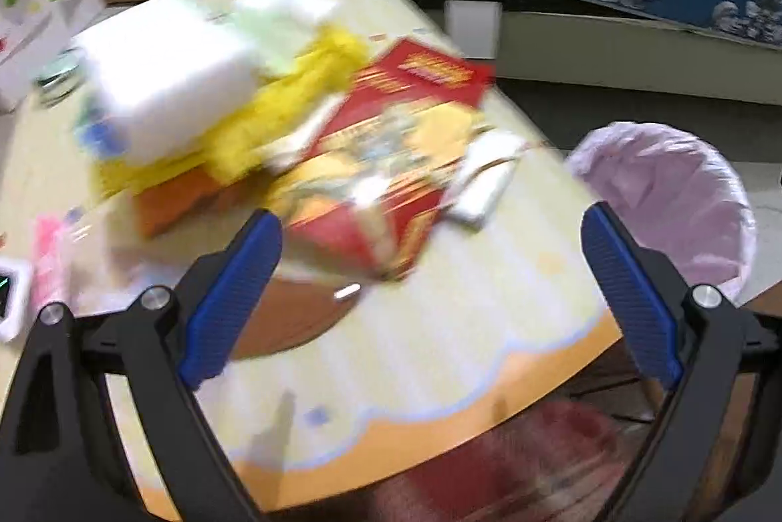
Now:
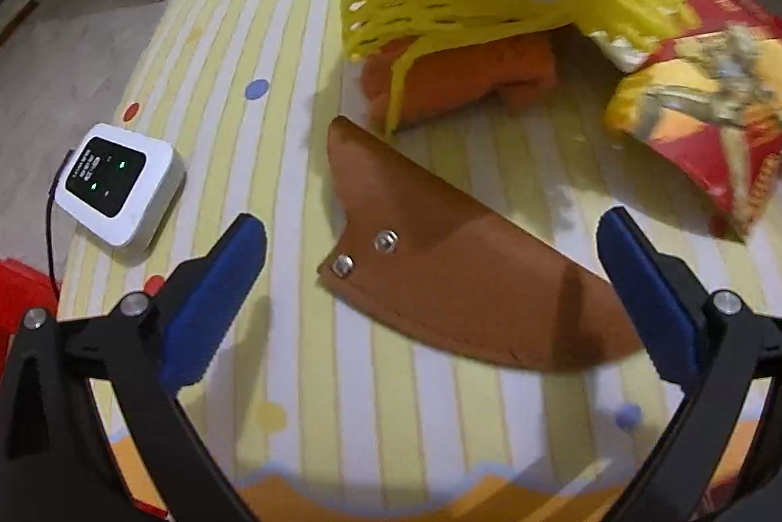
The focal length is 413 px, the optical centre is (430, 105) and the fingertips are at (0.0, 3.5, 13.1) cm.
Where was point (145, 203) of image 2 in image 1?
[23, 307]
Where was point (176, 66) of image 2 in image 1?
[22, 201]
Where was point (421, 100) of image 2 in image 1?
[150, 218]
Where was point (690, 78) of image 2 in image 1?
[333, 167]
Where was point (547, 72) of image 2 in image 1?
[220, 187]
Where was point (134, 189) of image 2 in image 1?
[14, 299]
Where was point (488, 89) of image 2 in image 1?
[192, 203]
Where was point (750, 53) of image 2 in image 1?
[405, 128]
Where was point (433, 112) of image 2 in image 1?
[165, 223]
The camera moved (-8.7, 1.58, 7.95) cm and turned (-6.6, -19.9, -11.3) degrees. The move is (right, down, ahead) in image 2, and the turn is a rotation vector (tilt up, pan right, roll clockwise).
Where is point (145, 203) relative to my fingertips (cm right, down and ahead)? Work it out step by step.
Match in image 1: (23, 307)
Lens distortion: too large to triangulate
Depth ≈ 14.6 cm
Right of the camera ≈ -12.5 cm
Down from the camera ≈ 4.3 cm
From the fingertips = (right, down, depth) - fingertips = (-12.5, 4.3, 14.6) - (0.0, 3.5, 13.1) = (-12.5, 0.8, 1.5) cm
Between the fingers? no
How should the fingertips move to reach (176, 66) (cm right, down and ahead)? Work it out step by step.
Match in image 1: (22, 201)
Lens distortion: too large to triangulate
Depth ≈ 23.6 cm
Right of the camera ≈ -16.9 cm
Down from the camera ≈ -2.6 cm
From the fingertips = (right, down, depth) - fingertips = (-16.9, -2.6, 23.6) - (0.0, 3.5, 13.1) = (-16.9, -6.1, 10.5) cm
Between the fingers? no
